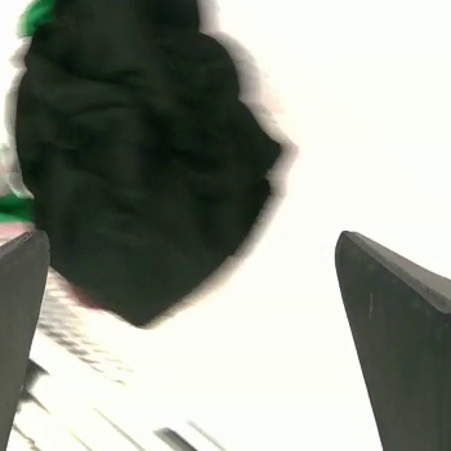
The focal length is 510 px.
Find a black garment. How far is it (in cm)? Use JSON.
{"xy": [144, 155], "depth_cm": 30.6}
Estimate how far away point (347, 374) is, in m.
0.39
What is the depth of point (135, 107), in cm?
30.1
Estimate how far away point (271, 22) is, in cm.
44.9
